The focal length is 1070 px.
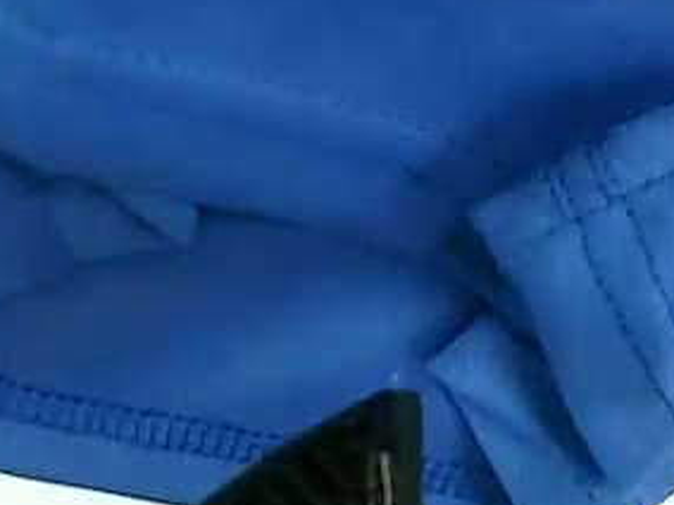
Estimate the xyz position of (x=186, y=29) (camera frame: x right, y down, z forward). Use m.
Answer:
(-0.019, -0.028, 0.141)

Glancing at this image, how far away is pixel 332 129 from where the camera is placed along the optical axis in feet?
0.477

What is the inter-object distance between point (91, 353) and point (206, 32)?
56 millimetres

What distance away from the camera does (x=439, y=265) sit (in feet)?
0.509

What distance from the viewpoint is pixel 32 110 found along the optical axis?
144 millimetres

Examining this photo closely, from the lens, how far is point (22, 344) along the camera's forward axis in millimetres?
170

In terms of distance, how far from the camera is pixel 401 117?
0.145 meters

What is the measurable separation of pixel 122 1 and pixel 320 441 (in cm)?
6.0

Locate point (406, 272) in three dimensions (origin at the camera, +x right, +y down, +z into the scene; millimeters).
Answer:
(10, 3, 158)

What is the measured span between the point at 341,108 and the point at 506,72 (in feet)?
0.073

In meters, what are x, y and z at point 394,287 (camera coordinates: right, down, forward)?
(0.008, 0.005, 0.160)

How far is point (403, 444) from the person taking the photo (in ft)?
0.415

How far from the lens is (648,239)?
5.24 inches

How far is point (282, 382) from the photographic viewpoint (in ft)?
0.552

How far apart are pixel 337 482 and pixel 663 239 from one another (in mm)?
53

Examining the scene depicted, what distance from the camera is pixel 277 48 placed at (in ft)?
0.466

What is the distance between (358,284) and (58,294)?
0.145 feet

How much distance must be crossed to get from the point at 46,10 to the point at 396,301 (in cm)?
6.2
